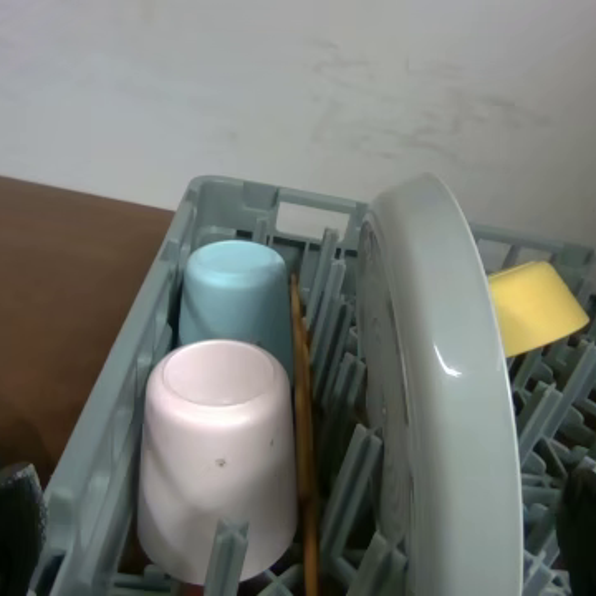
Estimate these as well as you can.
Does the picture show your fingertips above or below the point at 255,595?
Above

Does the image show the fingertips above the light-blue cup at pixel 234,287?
Nope

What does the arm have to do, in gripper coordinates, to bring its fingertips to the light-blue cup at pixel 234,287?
Left 36 mm, down 44 mm, forward 193 mm

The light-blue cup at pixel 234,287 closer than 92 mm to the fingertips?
Nope

